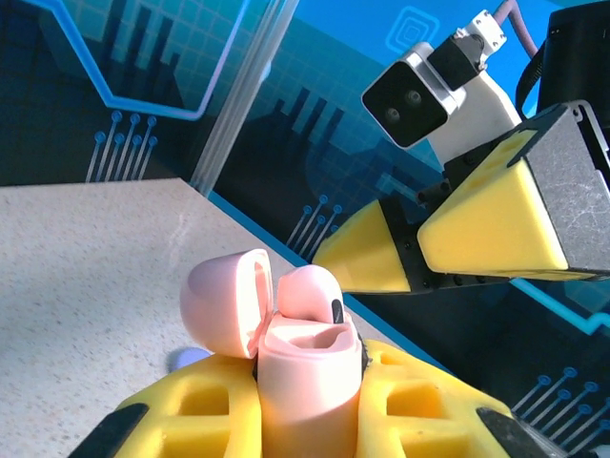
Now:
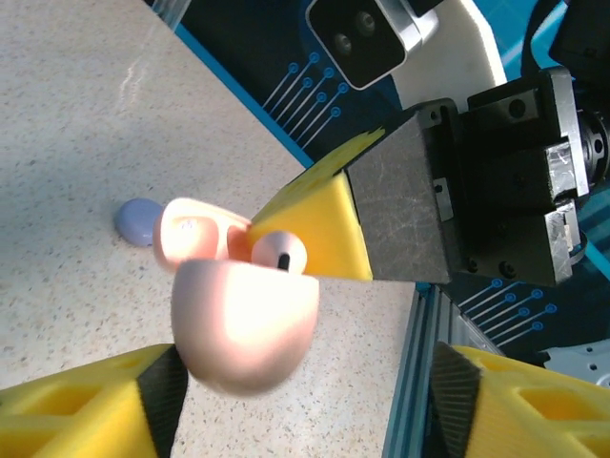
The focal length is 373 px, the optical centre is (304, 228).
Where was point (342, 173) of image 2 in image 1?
moved
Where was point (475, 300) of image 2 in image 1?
[527, 401]
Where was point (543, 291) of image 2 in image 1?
[597, 383]
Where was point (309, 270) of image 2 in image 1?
moved
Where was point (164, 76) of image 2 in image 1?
[202, 238]
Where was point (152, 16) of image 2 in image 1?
[189, 191]
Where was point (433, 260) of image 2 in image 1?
moved
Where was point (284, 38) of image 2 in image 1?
[296, 188]
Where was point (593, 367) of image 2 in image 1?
out of view
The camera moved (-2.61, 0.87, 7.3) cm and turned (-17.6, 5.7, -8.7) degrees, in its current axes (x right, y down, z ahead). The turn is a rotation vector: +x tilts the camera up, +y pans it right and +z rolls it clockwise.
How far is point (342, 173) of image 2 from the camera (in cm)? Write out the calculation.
Match in image 1: it moved, so can't triangulate
Depth by eye ≈ 11.2 cm
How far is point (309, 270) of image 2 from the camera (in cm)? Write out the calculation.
Match in image 1: it moved, so can't triangulate
Depth by eye ≈ 11.9 cm
